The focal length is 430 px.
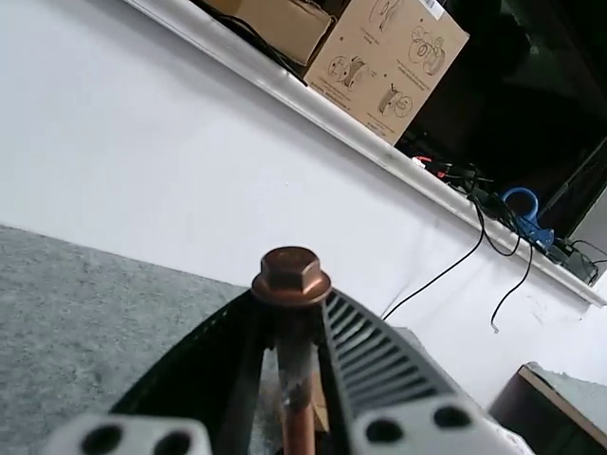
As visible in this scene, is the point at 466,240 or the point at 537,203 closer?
the point at 466,240

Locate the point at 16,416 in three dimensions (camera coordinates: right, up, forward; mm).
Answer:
(-160, -105, 238)

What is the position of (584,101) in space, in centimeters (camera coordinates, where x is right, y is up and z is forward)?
(61.4, 27.7, 93.3)

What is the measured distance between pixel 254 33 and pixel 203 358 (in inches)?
13.66

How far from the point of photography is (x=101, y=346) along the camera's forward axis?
1.073 ft

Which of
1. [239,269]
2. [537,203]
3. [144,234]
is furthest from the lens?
[537,203]

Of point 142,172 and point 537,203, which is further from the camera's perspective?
point 537,203

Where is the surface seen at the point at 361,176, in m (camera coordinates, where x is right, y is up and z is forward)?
(0.081, 0.071, 0.583)

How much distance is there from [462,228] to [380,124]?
0.28m

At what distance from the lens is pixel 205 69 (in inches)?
16.53

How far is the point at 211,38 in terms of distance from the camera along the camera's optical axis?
381 mm

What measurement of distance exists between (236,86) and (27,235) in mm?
247

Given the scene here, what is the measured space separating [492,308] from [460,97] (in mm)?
453

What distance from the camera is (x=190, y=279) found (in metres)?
0.51

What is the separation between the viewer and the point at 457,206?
683 millimetres

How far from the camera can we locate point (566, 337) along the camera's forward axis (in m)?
1.20

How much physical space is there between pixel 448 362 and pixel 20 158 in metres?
0.88

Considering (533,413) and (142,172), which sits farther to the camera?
(533,413)

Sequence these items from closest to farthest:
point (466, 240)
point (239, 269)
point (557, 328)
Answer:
point (239, 269), point (466, 240), point (557, 328)

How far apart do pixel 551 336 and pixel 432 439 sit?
1.27m

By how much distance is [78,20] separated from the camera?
355mm

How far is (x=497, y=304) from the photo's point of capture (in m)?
0.93

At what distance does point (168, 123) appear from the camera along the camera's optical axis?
428 millimetres
